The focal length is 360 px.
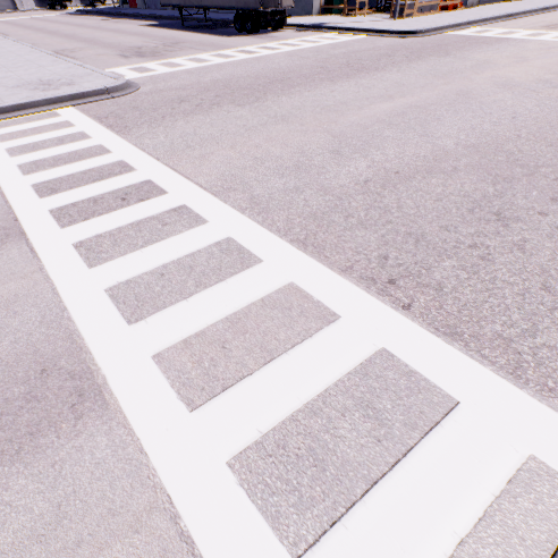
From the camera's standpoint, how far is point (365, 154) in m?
7.73

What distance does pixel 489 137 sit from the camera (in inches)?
326

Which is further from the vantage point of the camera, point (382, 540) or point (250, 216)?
point (250, 216)

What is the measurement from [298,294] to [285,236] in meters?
1.31

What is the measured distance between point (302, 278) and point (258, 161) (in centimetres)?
396

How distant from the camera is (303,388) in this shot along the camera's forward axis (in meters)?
3.25

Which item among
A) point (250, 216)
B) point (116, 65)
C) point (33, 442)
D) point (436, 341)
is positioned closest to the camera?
point (33, 442)

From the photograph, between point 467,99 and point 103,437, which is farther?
point 467,99

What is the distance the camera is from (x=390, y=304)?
4123mm

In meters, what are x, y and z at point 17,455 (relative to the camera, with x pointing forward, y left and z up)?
(2.77, 2.13, -1.44)

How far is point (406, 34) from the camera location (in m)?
21.0

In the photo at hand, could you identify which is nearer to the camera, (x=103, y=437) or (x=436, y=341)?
(x=103, y=437)

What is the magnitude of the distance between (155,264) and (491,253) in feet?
14.5

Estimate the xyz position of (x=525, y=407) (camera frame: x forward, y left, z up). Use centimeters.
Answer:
(306, -208, -110)

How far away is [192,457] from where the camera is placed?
2.74 metres

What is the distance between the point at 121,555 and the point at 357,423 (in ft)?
6.41

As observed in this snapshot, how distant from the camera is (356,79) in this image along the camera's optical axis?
13.2 m

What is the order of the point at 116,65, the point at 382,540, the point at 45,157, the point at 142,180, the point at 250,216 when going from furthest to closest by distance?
1. the point at 116,65
2. the point at 45,157
3. the point at 142,180
4. the point at 250,216
5. the point at 382,540

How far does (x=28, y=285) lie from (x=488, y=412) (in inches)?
209

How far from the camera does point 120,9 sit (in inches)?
2036

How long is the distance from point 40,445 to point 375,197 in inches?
221

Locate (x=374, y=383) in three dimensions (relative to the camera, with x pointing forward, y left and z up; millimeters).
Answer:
(3274, -870, -968)

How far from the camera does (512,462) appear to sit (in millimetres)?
2695
